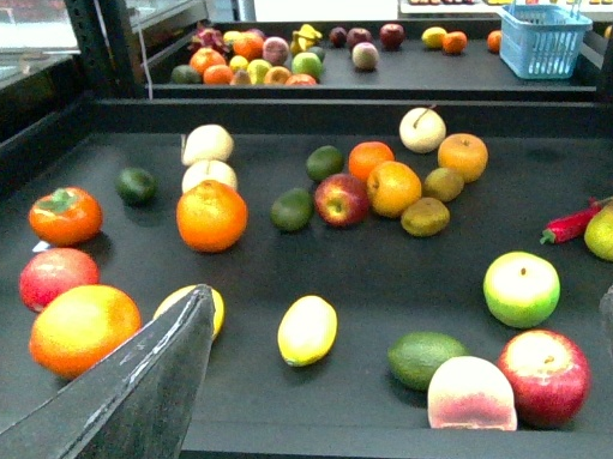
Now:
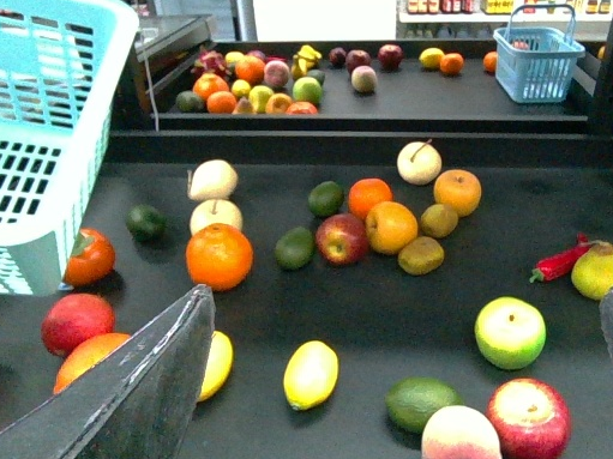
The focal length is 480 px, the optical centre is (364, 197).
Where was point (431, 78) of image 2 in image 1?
[433, 56]
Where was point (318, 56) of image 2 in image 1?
[318, 36]
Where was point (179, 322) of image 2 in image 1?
on the gripper
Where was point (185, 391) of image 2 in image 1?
on the gripper
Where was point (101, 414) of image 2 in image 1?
on the gripper
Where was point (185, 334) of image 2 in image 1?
on the gripper
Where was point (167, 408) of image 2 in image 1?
on the gripper
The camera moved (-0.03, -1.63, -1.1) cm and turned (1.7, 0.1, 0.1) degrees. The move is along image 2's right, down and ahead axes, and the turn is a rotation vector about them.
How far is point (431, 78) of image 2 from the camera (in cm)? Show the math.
Match in image 1: (433, 56)
Lens distortion: small
Corrected for the turn = (433, 56) rotated by (-1.7, -0.1, -0.1) degrees = (431, 71)
Disparity in y = 71 − 78 = -7 px, too small to triangulate
Estimated depth ≈ 156.5 cm
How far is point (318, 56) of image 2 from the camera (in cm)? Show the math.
Match in image 1: (318, 36)
Lens distortion: small
Corrected for the turn = (318, 36) rotated by (-1.7, -0.1, -0.1) degrees = (317, 52)
Disparity in y = 52 − 56 = -4 px, too small to triangulate
Estimated depth ≈ 170.5 cm
